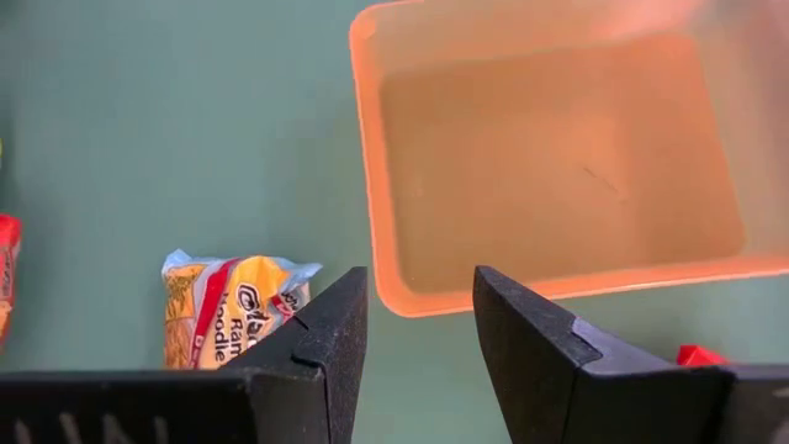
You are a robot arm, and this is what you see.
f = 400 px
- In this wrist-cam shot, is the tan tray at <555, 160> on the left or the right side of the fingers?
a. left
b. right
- b
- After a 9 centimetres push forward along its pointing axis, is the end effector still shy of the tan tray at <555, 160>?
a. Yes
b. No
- a
